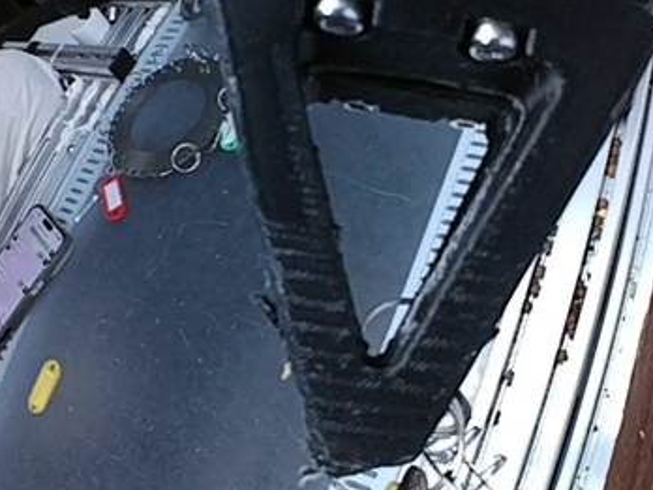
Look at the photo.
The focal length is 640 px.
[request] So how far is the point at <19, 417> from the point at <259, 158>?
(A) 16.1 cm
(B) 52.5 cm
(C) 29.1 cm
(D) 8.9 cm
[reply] B
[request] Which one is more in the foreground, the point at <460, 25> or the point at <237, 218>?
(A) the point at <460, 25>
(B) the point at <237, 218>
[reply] A
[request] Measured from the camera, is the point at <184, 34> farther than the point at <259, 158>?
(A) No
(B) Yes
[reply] B
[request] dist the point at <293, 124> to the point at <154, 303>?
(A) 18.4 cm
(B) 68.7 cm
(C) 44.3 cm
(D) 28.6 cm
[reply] C
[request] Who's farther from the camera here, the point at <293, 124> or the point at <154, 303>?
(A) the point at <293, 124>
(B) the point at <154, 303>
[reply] B
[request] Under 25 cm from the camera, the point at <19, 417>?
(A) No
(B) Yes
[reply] A
